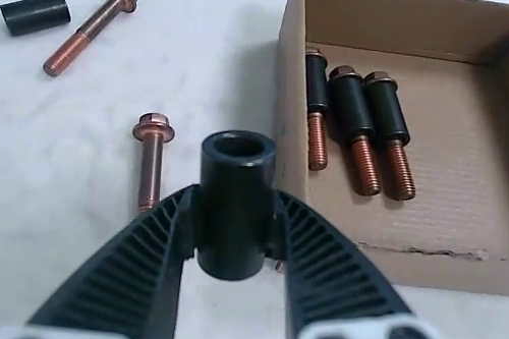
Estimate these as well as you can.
- will need to grip the upright black sleeve near 236,196, how wide is it
- The breadth of the upright black sleeve near 236,196 is about 21 millimetres.
- Give me the range from the camera to the upright black sleeve near 236,196.
- The upright black sleeve near 236,196 appears at a camera distance of 119 millimetres.
- Figure out the length of the upright black sleeve near 236,196.
- The physical length of the upright black sleeve near 236,196 comes to roughly 43 millimetres.
- the depth at the loose black sleeve near 36,12?
- The distance from the camera to the loose black sleeve near 36,12 is 285 millimetres.
- Depth estimate for the copper bolt near 151,162, please.
- The camera depth at the copper bolt near 151,162 is 242 millimetres.
- In the actual world, the upright black sleeve near 236,196 is how far from the copper bolt near 151,162?
- The real-world distance between the upright black sleeve near 236,196 and the copper bolt near 151,162 is approximately 132 millimetres.
